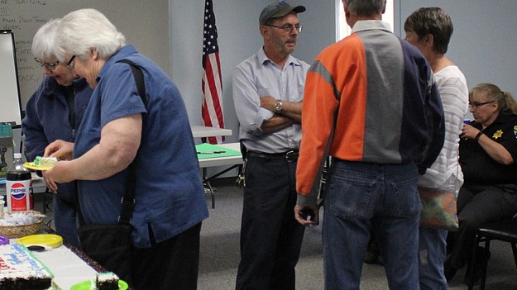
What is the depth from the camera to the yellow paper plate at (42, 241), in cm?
234.8
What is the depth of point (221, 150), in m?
4.945
